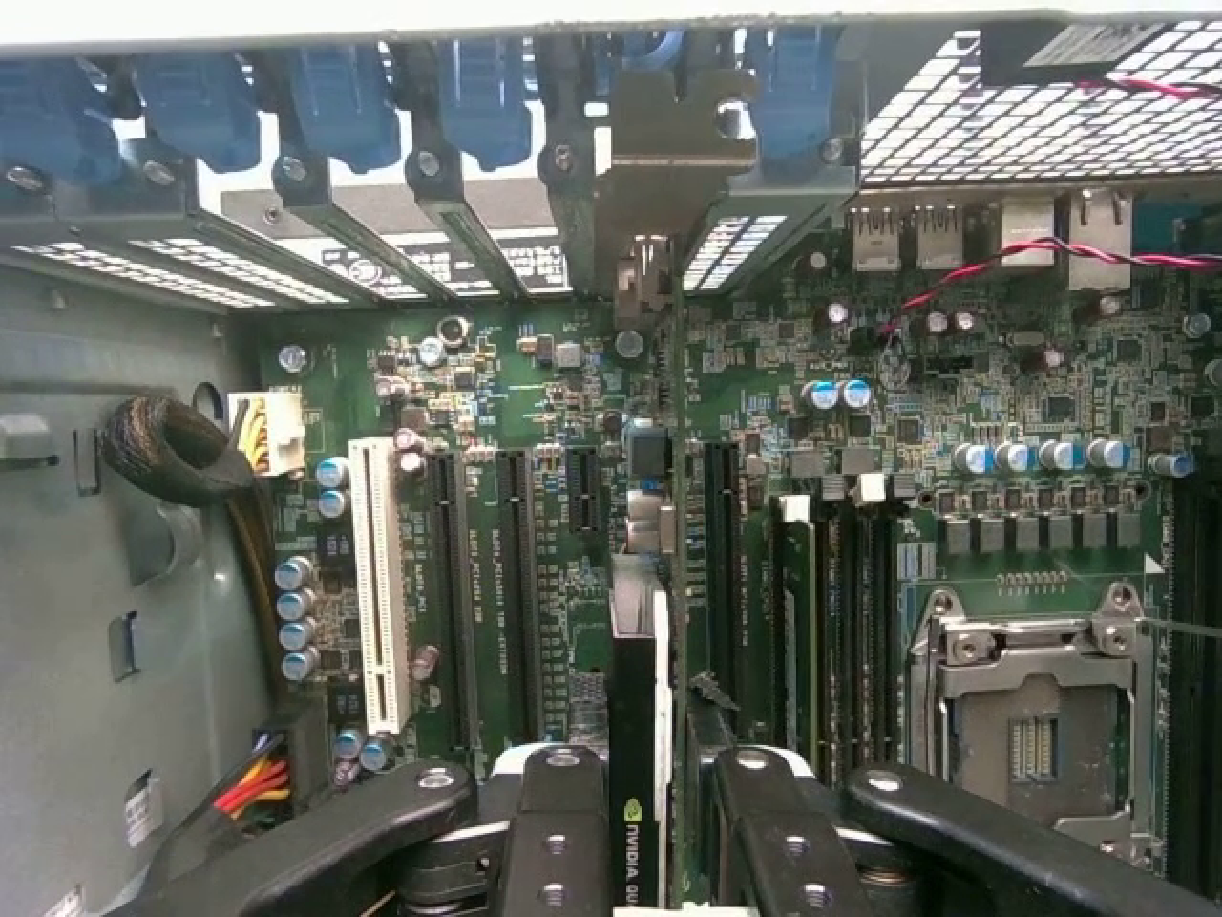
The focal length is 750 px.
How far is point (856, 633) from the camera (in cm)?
22.8
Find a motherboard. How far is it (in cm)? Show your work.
Location: (909, 543)
Endpoints: (279, 481), (1174, 568)
Size in pixels = √((1174 - 279)² + (568 - 481)²) = 899 px
Physical size ≈ 27.5 cm
Distance = focal length · physical size / size in pixels = 750 · 27.5 / 899 = 22.9 cm
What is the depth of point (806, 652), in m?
0.223
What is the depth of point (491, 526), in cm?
22.7
